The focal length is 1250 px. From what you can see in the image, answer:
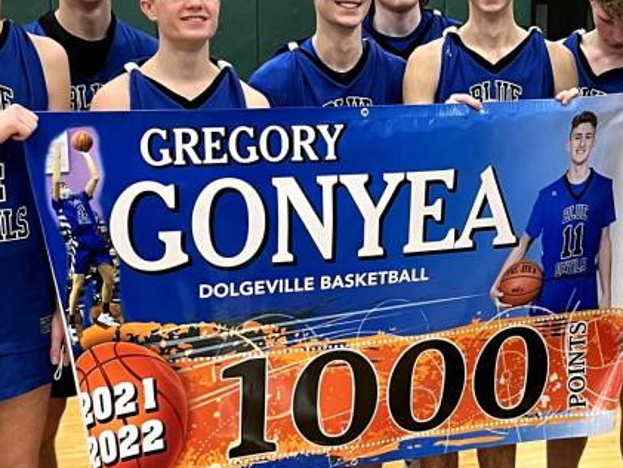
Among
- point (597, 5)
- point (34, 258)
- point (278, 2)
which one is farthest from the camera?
point (278, 2)

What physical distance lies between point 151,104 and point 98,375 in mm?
680

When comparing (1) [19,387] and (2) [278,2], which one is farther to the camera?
(2) [278,2]

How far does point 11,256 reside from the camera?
9.44 ft

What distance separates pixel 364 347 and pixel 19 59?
1.12m

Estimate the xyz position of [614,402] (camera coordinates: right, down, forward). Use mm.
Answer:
(865, 478, 3515)

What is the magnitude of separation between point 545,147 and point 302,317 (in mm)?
812

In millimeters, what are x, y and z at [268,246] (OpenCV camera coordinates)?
(-108, 32, 3152)

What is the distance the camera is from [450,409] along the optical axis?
11.0ft

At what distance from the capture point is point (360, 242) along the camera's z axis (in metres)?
3.25

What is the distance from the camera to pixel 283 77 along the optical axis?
11.3 ft

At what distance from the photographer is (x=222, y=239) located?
3.10m

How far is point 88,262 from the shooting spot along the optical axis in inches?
116

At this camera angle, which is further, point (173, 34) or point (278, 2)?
point (278, 2)

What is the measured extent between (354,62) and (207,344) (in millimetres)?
918

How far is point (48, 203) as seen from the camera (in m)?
2.89

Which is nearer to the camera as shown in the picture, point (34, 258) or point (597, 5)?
point (34, 258)

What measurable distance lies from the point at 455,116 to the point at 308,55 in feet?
1.52

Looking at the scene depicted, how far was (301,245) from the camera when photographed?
319cm

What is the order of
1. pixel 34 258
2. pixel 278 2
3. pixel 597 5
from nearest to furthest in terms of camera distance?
1. pixel 34 258
2. pixel 597 5
3. pixel 278 2

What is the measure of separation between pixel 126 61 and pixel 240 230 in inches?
29.7

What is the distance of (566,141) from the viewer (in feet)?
11.1

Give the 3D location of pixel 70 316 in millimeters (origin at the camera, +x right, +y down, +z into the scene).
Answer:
(-562, 192, 2921)
